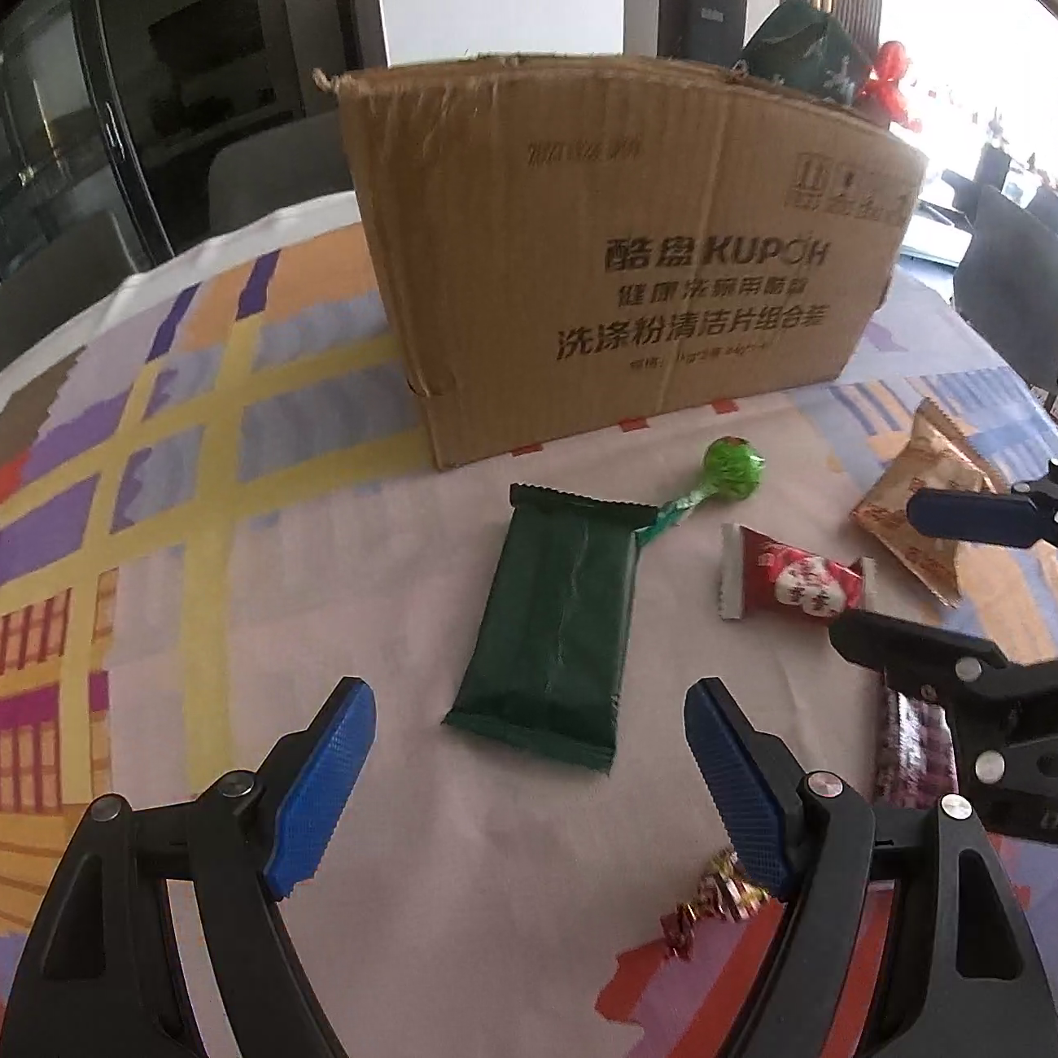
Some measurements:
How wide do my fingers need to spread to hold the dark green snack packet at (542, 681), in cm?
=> 4.6 centimetres
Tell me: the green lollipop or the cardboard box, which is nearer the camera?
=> the cardboard box
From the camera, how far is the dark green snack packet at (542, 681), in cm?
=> 15.0 centimetres
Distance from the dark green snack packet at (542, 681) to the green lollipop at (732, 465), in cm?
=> 10.7 centimetres
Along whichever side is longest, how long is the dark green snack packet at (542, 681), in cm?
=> 8.6 centimetres
